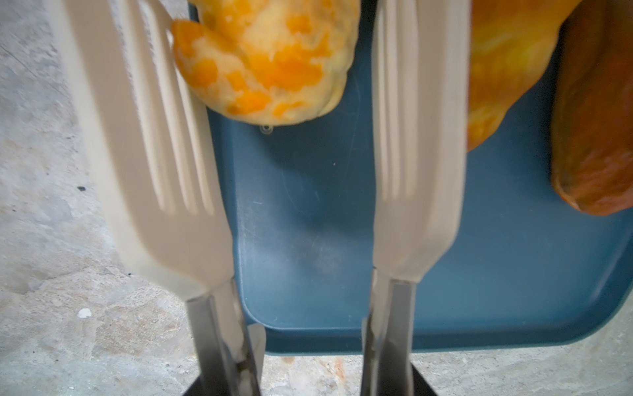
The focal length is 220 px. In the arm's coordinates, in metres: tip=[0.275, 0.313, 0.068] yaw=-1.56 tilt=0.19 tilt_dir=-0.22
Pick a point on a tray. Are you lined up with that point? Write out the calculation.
Tray: at (530, 279)
Going straight down, the gripper lands at: (299, 276)
Gap right in the picture ~ 0.159 m
Gap up in the picture ~ -0.009 m
Picture right, in the arm's axes = (cos(yaw), sin(yaw)) = (cos(-1.56), sin(-1.56)) = (0.011, -1.000)
Picture up, in the arm's axes = (-sin(yaw), cos(yaw)) = (1.000, 0.011)
Move = gap right * picture right + gap up * picture up = 0.159 * (0.011, -1.000) + (-0.009) * (1.000, 0.011) = (-0.007, -0.159) m
Goal = tip + move = (0.275, 0.313) + (-0.007, -0.159) = (0.268, 0.154) m
Distance to move = sqrt((-0.007)**2 + (-0.159)**2) = 0.159 m
Lined up (within 0.02 m)? 0.159 >= 0.02, so no
